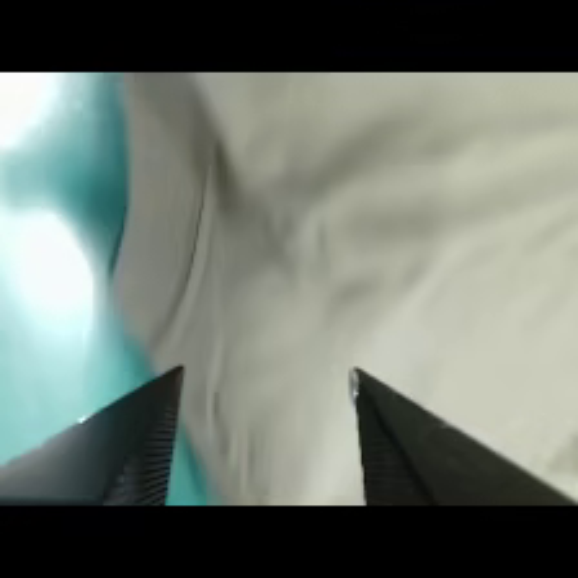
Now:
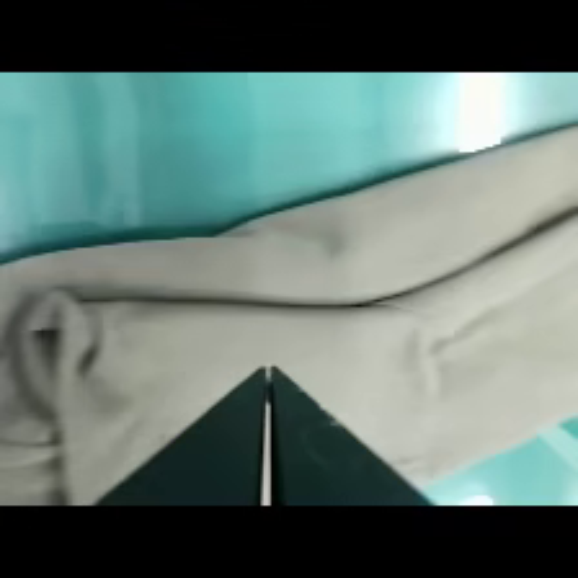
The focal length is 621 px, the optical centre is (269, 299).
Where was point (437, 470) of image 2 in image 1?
out of view
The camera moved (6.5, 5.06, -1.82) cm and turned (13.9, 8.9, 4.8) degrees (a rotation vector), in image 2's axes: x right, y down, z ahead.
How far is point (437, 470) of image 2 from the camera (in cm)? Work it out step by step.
Same point in image 1: out of view, so can't triangulate
Estimated depth ≈ 37.5 cm
